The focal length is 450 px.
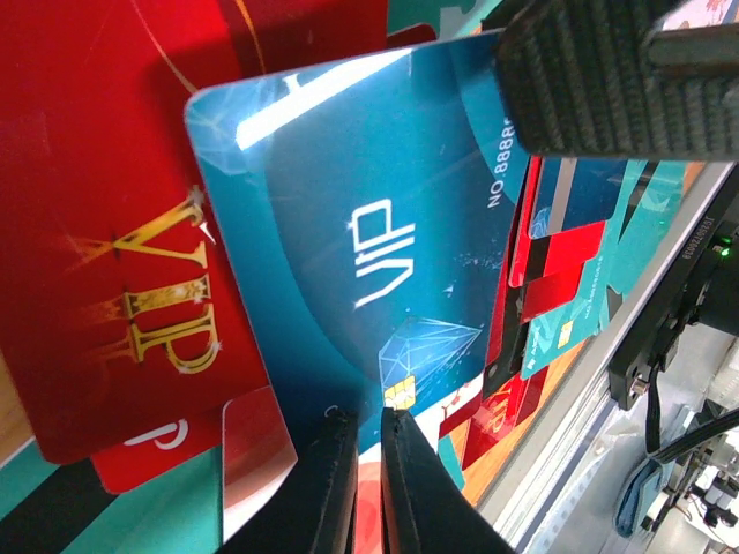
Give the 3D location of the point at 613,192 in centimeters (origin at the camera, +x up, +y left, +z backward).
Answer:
(2.8, -8.6, -15.7)

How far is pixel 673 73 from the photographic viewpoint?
2.05 inches

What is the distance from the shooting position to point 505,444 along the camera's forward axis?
196mm

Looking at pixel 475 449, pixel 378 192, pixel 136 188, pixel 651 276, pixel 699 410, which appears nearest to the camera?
pixel 136 188

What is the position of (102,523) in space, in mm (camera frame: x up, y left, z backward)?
(-40, 43, -72)

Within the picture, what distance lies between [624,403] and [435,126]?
278 mm

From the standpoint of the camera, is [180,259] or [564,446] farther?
[564,446]

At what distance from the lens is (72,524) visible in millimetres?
69

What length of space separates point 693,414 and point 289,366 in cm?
72.9

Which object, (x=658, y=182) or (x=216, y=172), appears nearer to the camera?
(x=216, y=172)

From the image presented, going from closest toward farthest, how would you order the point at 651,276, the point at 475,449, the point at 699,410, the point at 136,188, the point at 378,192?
the point at 136,188 < the point at 378,192 < the point at 475,449 < the point at 651,276 < the point at 699,410

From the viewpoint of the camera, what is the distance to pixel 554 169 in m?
0.123

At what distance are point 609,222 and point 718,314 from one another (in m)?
0.170

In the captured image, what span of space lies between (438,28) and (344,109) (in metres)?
0.028

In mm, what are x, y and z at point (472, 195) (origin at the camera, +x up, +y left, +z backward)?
(16, -22, -91)

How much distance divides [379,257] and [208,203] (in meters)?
0.033

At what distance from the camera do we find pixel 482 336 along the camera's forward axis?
4.60 inches

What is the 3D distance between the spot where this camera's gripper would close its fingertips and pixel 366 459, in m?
0.017

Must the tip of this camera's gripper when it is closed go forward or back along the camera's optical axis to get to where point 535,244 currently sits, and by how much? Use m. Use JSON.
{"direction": "forward", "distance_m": 0.037}

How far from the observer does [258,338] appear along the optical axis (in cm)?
7.4

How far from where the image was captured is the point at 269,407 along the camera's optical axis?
84 millimetres

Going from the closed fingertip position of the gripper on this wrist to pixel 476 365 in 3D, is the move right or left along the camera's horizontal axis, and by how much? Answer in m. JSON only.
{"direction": "right", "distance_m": 0.029}

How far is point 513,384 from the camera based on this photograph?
172 mm

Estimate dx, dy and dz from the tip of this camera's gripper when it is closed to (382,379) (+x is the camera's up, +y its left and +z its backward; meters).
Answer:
(0.011, -0.003, -0.003)

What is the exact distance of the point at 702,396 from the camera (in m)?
0.656

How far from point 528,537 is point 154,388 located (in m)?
0.281

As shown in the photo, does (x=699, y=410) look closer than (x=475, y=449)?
No
